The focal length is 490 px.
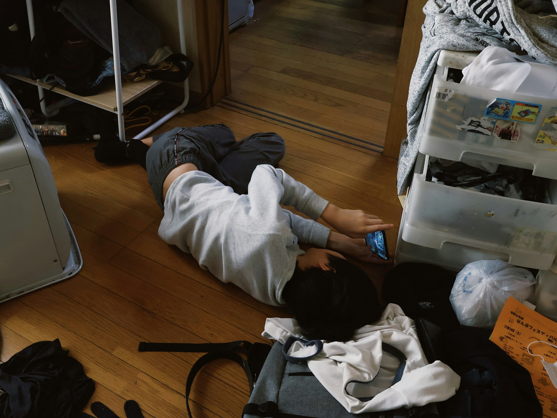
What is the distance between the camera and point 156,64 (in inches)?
76.9

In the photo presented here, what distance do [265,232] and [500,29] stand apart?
69cm

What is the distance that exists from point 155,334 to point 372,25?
242 cm

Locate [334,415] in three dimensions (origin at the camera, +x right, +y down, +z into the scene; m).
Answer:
(0.12, 0.43, 1.03)

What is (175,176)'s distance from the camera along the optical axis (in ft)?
4.74

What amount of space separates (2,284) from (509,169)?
4.49ft

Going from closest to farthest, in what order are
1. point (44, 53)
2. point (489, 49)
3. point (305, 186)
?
point (489, 49)
point (305, 186)
point (44, 53)

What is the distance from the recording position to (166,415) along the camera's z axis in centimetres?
112

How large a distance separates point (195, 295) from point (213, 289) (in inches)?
2.0

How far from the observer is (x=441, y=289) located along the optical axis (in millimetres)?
1379

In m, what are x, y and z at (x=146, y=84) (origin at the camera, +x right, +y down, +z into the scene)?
(-0.52, -0.49, 1.91)

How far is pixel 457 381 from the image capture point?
3.45 ft

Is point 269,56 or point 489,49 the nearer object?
point 489,49

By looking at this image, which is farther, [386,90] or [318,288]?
[386,90]

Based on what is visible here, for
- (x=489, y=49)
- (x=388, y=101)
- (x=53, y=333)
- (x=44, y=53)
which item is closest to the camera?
(x=489, y=49)

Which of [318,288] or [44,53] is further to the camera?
[44,53]

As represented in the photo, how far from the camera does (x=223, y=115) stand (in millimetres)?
2132

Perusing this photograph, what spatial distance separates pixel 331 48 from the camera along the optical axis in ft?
9.00

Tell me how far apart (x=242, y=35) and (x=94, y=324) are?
2024 millimetres

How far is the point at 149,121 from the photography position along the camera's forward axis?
6.74ft

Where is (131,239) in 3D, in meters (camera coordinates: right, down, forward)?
(-0.46, 0.10, 1.54)

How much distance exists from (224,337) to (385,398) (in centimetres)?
46

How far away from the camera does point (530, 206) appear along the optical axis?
1.15 metres
